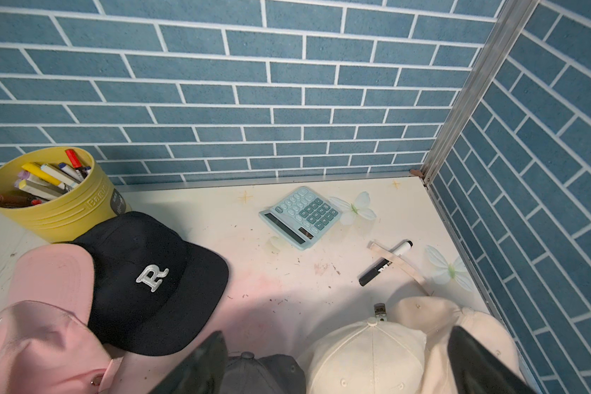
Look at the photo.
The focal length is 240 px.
Depth-wise, along the approach, the calculator lies in front of the fingers by 39 centimetres.
The left-right offset of the black cap at (161, 278) with respect to the end effector is 27 centimetres to the left.
The arm's lateral step to align the jaws with the calculator is 6 centimetres to the left.
